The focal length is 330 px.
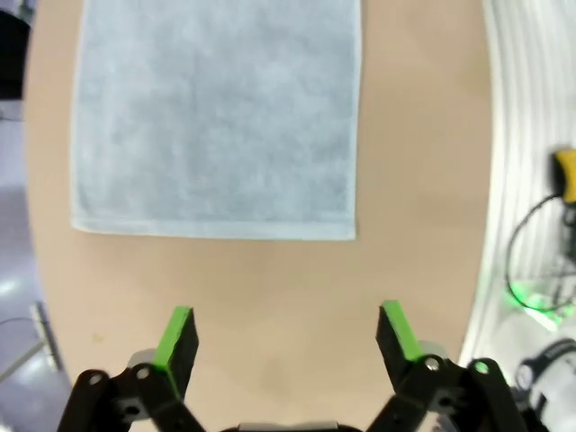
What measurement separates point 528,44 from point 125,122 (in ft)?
2.023

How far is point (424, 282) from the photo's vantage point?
337 millimetres

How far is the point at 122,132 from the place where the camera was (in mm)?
328

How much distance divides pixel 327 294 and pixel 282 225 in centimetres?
9.1

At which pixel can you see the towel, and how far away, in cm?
(217, 118), 31.8 cm

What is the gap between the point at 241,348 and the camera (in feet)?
1.227

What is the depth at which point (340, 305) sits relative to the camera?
1.149 ft

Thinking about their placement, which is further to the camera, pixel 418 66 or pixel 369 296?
pixel 369 296

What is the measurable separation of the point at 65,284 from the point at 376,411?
1.537 ft

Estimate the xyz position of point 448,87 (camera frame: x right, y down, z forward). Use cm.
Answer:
(16.6, -13.9, 29.1)

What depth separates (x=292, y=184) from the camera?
12.86 inches

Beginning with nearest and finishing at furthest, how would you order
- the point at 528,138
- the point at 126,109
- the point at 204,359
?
the point at 126,109 < the point at 204,359 < the point at 528,138

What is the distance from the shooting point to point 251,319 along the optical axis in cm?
36.3

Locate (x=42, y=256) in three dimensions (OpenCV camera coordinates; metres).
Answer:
(-0.355, 0.049, 0.377)

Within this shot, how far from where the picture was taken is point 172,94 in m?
0.315

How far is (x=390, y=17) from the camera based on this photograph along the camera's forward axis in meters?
0.280

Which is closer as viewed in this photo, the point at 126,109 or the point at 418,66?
the point at 418,66

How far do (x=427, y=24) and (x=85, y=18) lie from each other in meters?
0.408
